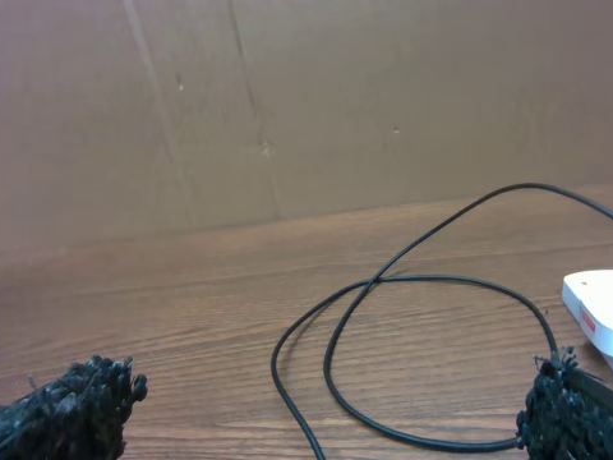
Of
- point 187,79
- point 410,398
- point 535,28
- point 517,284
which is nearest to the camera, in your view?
point 410,398

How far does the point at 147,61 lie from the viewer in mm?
592

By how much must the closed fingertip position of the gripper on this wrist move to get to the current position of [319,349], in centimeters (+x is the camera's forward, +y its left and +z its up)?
(28.0, -0.6, -7.3)

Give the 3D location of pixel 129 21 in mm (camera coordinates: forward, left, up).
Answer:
(572, 238, 282)

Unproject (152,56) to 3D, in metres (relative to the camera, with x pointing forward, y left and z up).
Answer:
(0.587, 0.212, 0.240)

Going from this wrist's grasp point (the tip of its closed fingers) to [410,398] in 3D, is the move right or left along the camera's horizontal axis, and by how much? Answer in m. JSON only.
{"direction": "right", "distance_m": 0.072}

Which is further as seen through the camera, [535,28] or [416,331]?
[535,28]

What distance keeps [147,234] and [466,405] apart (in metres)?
0.585

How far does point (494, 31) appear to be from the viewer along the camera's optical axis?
0.505 metres

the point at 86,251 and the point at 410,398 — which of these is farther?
the point at 86,251

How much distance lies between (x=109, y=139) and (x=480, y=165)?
1.830 ft

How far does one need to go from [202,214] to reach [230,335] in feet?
1.005

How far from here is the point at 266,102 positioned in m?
0.591

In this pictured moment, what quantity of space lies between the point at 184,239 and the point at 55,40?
330 mm

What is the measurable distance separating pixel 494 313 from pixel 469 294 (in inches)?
1.44

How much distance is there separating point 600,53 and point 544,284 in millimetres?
330

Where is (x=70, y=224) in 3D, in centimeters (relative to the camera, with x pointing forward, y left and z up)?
(73.0, 39.9, 1.0)

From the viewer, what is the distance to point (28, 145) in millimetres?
676

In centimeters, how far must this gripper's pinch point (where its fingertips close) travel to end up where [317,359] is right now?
28.1

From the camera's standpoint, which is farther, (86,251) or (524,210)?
(86,251)

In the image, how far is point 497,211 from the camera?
538 mm

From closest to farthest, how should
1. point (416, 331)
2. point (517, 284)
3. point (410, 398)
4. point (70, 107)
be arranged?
point (410, 398)
point (416, 331)
point (517, 284)
point (70, 107)

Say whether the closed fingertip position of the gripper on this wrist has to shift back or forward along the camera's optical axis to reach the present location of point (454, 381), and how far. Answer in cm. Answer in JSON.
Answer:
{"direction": "forward", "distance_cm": 21.5}

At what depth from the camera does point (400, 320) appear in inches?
15.24

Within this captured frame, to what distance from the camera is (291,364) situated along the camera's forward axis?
365 millimetres

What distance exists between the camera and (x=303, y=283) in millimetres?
482

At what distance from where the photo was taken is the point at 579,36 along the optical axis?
0.492 meters
